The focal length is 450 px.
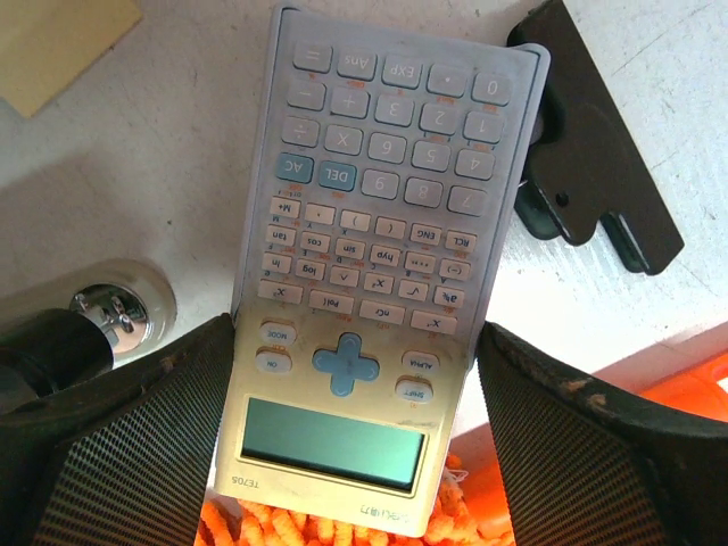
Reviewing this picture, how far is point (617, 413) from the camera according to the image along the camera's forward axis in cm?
7.0

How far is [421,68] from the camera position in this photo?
0.113m

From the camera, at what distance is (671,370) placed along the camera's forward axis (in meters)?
0.187

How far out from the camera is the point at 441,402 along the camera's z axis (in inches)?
5.11

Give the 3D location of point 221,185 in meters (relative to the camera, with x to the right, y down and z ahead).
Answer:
(-0.049, -0.032, 0.157)

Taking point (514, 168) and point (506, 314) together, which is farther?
point (506, 314)

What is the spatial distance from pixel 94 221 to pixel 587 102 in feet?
0.567

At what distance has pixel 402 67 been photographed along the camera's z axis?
0.370ft

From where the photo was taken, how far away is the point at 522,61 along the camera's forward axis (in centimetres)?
11.2

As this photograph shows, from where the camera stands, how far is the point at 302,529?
0.179 metres

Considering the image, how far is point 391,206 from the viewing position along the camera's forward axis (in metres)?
0.120

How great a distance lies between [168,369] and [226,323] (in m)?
0.030

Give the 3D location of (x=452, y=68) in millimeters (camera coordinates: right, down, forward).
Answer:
(22, -52, 112)

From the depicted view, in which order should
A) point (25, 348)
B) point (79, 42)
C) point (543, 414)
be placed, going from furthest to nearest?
1. point (79, 42)
2. point (25, 348)
3. point (543, 414)

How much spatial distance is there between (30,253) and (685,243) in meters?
0.243

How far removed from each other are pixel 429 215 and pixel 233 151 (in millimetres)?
75

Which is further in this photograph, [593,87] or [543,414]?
[593,87]

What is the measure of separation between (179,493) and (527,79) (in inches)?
5.10

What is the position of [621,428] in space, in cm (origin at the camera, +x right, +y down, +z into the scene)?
(3.9, 2.3, 6.7)

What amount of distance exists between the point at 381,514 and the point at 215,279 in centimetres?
9.9

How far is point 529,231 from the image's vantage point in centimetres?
16.4

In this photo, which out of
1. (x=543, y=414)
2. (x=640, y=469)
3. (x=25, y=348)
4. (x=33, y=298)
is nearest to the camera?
(x=640, y=469)

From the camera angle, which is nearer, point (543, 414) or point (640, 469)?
point (640, 469)
